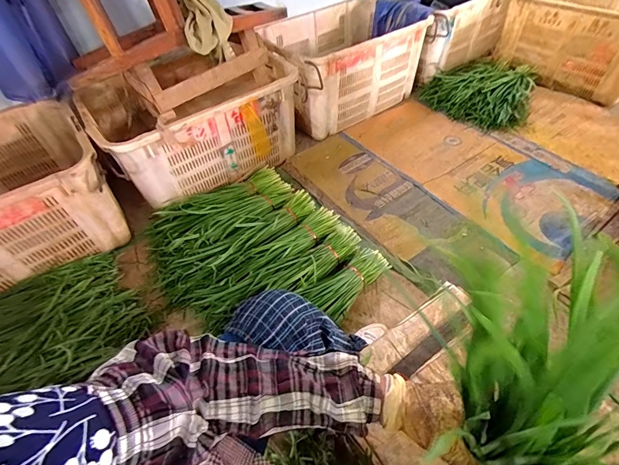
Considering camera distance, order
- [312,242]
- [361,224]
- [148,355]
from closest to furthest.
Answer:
[148,355] → [312,242] → [361,224]

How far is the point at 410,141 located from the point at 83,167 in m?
1.139

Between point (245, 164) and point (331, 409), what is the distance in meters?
1.040

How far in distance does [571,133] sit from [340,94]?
36.49 inches

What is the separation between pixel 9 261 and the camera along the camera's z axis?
0.882m

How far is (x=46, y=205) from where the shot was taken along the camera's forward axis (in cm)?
84.5

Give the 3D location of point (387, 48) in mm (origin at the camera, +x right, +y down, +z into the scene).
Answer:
(297, -703, 1297)

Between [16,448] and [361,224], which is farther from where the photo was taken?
[361,224]

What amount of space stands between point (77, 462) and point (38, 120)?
1118mm

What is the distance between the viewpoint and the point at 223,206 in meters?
1.110

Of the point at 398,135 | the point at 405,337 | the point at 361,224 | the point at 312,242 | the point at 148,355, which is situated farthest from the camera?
the point at 398,135

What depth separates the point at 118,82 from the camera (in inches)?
42.88

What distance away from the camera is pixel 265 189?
121.0 centimetres

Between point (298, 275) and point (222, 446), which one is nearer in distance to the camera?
point (222, 446)

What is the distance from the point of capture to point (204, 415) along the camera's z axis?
1.019ft

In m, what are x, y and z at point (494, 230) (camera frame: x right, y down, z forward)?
(0.583, -0.007, 1.068)

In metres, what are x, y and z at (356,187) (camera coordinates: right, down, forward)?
(0.175, -0.166, 1.254)

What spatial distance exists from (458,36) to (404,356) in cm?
149.4

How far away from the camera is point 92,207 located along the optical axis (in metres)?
0.947

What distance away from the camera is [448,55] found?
5.121 feet

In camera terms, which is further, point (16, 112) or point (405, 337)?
point (16, 112)

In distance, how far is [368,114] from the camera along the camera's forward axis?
1.503 meters

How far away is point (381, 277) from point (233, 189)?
1.915 feet
